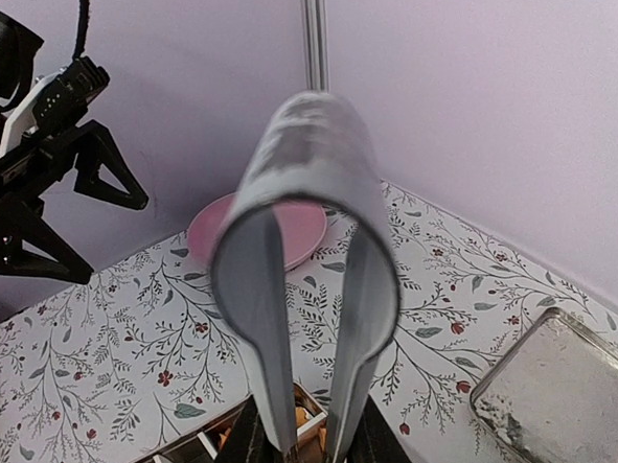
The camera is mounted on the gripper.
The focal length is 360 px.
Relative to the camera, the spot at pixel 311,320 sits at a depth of 39 centimetres.
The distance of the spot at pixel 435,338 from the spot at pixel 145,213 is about 48 centimetres.
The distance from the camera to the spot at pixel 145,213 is 56 centimetres.
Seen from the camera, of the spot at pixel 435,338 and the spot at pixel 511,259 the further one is the spot at pixel 511,259.
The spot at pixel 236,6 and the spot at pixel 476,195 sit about 48 centimetres from each other.
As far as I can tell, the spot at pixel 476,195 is 50 centimetres from the camera.
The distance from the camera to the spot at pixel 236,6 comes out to 49 centimetres.
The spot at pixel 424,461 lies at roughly 25 centimetres from the camera.
